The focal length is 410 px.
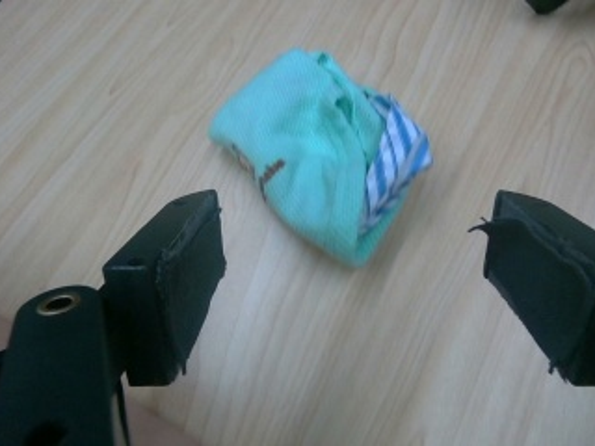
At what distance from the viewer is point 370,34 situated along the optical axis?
28.8cm

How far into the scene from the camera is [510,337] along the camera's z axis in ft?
0.637

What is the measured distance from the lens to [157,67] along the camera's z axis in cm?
31.6

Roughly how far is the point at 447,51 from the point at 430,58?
1.3cm

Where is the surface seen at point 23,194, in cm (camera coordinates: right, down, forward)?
(-19.0, -2.0, 29.3)

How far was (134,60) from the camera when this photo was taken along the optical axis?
325 millimetres

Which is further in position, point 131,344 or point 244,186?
point 244,186

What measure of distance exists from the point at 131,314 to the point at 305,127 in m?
0.181

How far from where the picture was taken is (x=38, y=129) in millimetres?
316

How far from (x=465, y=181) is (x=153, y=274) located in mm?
203

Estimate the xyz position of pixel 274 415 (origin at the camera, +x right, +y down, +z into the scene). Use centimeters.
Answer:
(-1.1, 9.7, 20.3)

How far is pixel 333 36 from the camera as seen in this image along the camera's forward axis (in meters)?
0.294

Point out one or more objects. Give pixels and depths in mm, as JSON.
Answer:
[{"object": "folded green cloth", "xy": [307, 147], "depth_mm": 228}]

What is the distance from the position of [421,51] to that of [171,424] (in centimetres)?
27.6

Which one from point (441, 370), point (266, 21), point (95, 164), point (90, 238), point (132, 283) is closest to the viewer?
point (132, 283)

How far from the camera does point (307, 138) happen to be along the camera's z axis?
23.3cm

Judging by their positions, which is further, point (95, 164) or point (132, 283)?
point (95, 164)

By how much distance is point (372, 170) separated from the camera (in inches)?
7.61
